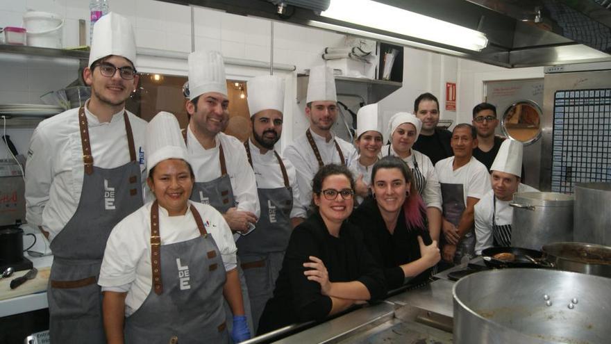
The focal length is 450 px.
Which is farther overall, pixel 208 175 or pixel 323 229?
pixel 208 175

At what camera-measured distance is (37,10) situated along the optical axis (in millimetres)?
2869

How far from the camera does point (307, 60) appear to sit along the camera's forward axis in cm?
431

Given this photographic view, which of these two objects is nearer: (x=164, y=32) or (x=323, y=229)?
(x=323, y=229)

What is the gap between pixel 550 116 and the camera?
103 inches

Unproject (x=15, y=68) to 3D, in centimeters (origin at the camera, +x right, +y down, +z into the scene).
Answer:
(-183, -65, 285)

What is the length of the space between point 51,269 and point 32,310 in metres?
0.39

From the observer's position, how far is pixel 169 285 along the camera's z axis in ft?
5.59

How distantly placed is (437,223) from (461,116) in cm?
328

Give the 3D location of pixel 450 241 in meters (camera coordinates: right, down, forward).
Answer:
(0.98, 0.47, 3.05)

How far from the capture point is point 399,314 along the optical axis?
143 centimetres

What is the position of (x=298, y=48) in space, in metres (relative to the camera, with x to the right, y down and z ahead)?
(-0.07, -1.15, 4.24)

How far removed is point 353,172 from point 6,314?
1984 mm

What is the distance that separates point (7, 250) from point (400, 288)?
2063mm

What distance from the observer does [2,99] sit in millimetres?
2824

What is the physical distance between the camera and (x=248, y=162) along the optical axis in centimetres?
242

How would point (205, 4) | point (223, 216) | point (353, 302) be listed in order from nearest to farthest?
point (205, 4) < point (353, 302) < point (223, 216)

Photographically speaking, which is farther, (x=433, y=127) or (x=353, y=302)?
(x=433, y=127)

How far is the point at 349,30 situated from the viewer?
1.46 m

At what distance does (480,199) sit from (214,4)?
2301mm

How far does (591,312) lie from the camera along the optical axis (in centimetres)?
95

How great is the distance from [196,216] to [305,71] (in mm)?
2399

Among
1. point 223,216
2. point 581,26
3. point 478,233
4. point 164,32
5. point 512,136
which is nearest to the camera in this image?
point 581,26
